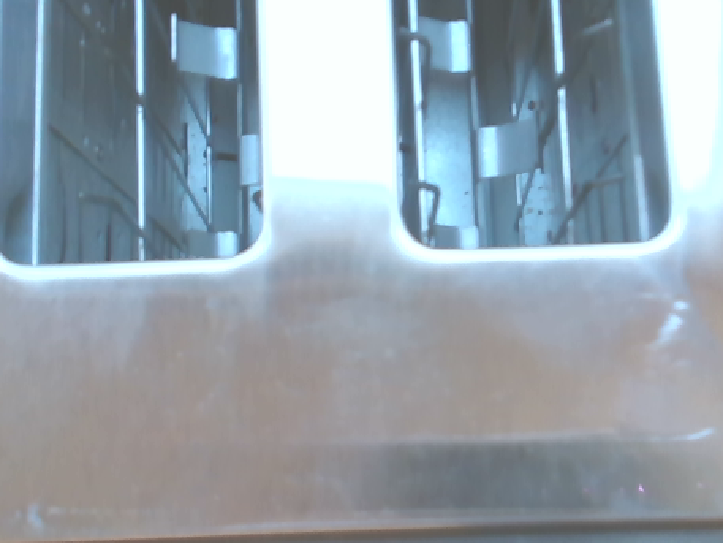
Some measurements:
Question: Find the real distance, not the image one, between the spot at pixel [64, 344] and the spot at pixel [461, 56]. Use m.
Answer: 0.127 metres

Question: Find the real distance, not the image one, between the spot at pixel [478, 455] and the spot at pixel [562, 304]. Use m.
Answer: 0.023 metres

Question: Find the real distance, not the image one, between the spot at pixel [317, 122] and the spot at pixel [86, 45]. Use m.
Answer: 0.059 metres

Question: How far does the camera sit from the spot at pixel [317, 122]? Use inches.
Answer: 5.3 inches

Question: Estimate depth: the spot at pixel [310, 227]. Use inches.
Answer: 5.1 inches

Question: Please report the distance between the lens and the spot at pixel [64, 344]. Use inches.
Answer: 5.1 inches

